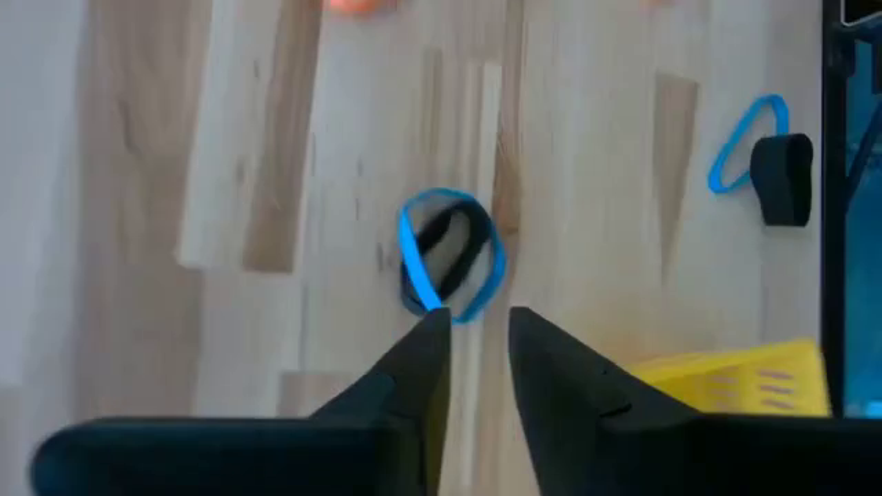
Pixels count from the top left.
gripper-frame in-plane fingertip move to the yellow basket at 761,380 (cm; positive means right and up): (14.7, -8.0)
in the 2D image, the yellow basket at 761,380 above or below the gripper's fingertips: below
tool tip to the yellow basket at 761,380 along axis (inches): 3.5
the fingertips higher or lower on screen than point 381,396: higher
